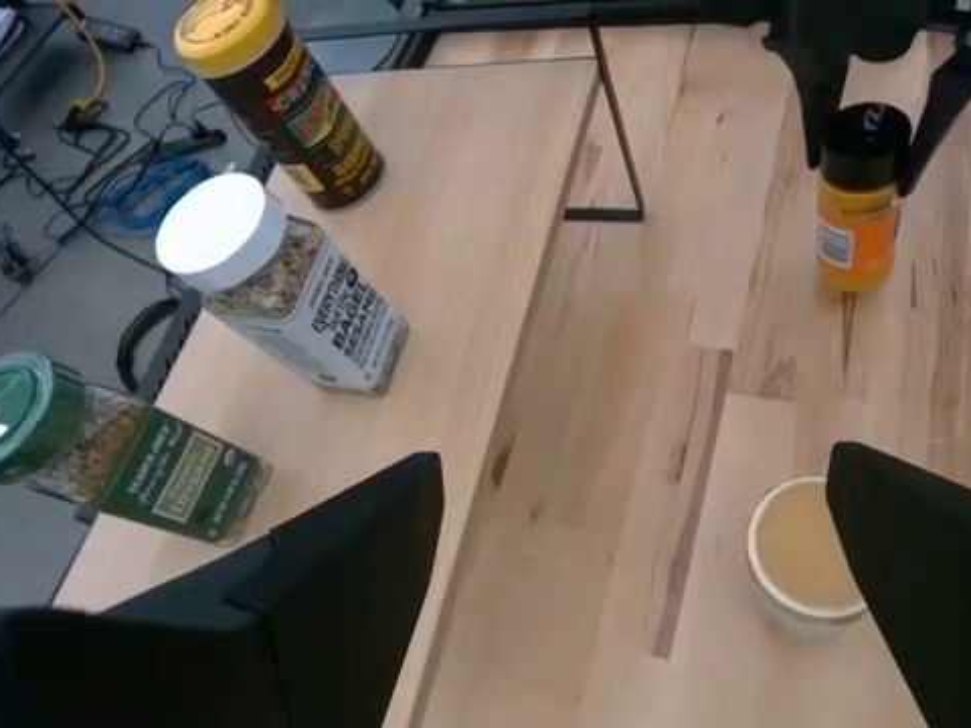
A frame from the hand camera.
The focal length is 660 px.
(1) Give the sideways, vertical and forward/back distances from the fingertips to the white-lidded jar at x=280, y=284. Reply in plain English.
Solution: Roughly 12.1 cm to the left, 0.3 cm up and 14.3 cm forward.
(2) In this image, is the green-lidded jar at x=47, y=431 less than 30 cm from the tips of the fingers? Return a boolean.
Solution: True
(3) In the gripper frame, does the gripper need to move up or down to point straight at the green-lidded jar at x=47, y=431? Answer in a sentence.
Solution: In the tool frame, the vertical direction toward the green-lidded jar at x=47, y=431 is down.
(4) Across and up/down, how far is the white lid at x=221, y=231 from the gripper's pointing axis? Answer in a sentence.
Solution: The alignment correction needed for the white lid at x=221, y=231 in the gripper's own frame is 13.4 cm to the left and 2.3 cm up.
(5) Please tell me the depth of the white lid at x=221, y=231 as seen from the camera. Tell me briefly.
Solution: Around 22.8 cm.
